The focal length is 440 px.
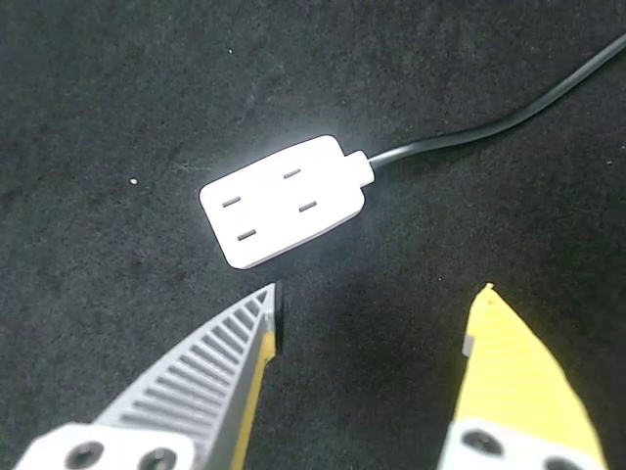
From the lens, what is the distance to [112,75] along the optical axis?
0.166 m

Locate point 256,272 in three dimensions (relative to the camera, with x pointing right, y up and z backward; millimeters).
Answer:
(-16, -16, -160)

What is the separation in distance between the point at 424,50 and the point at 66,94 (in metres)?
0.133

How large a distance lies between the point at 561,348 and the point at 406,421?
6.1 cm

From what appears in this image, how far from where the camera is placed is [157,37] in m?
0.166

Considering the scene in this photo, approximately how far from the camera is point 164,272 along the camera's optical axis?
16.1 centimetres

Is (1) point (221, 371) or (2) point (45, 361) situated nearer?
(1) point (221, 371)

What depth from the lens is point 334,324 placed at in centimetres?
15.9

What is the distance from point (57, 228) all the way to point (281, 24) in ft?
0.364

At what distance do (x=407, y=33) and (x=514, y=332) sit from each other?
0.374ft

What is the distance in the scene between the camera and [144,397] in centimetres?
8.8

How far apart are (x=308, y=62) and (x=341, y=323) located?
3.79 inches

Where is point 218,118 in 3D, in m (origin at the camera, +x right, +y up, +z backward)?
(-0.031, 0.041, -0.164)

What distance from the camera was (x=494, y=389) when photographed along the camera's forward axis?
0.088 m

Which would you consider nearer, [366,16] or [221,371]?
[221,371]

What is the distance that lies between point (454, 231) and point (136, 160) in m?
0.118

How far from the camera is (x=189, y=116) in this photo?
0.539 feet

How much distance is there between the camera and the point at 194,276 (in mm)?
160

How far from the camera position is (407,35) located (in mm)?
165

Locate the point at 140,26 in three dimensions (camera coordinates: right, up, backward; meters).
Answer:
(-0.060, 0.075, -0.167)
